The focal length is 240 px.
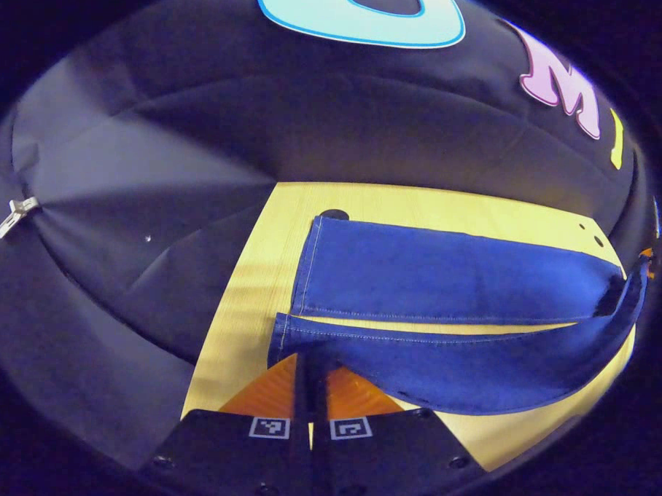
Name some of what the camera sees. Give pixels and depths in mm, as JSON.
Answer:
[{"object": "wooden table", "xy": [254, 277], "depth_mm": 326}, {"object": "jeans", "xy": [444, 273], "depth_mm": 318}]

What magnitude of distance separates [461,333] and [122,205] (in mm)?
663

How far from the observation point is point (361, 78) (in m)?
0.248

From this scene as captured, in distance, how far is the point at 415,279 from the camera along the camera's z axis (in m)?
0.311

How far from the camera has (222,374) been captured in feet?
0.699

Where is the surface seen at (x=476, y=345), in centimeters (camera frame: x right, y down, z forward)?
(18.7, 13.7, 22.9)

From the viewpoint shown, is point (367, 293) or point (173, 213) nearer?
point (367, 293)

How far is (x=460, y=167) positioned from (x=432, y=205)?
0.113m

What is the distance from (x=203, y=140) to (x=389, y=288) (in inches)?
17.34

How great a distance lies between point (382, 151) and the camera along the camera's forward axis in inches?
15.76

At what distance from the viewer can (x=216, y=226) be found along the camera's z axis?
1.684 feet

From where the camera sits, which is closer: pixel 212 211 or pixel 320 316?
pixel 320 316

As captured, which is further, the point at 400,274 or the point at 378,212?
the point at 378,212

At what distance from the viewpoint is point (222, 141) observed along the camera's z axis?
0.370 meters

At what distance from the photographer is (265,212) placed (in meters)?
0.440

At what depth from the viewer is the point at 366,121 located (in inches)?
13.11

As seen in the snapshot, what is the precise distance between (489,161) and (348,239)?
35.3 cm

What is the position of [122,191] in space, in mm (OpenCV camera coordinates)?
(-429, -139, 325)
